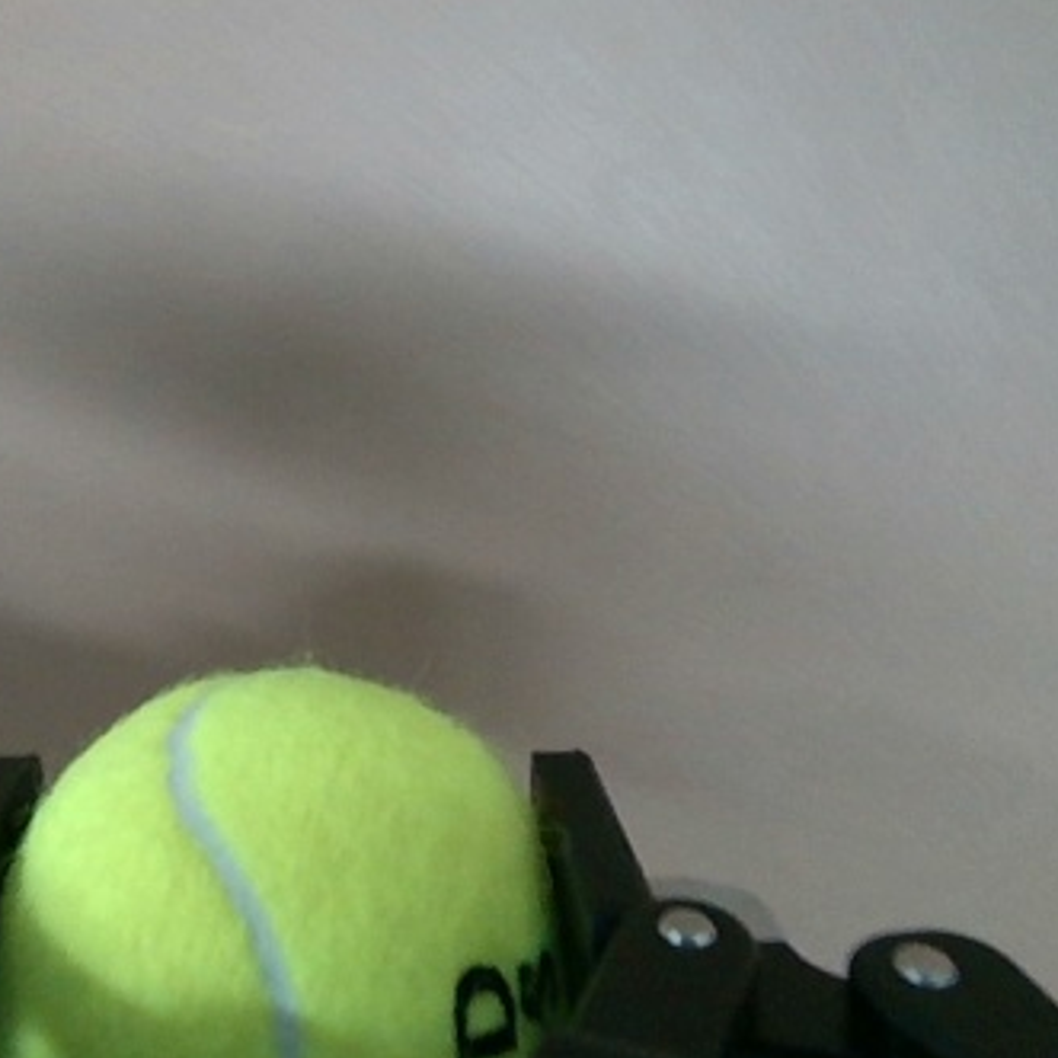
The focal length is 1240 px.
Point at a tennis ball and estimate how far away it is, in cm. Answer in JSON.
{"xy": [273, 912], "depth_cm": 11.1}
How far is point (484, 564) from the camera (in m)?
0.245
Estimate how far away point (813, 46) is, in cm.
23.0
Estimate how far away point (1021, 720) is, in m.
0.238
